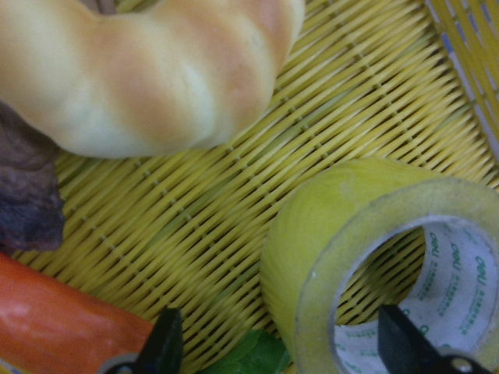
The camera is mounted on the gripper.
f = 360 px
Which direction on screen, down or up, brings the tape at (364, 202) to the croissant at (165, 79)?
Up

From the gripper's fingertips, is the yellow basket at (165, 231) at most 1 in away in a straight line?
No

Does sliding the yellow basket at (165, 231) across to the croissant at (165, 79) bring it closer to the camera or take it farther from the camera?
Closer

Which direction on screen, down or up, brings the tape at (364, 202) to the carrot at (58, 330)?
Down

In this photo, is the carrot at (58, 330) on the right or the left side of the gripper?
Left

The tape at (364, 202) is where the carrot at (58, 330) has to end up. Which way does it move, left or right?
Right

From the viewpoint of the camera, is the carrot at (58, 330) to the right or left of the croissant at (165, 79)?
Left

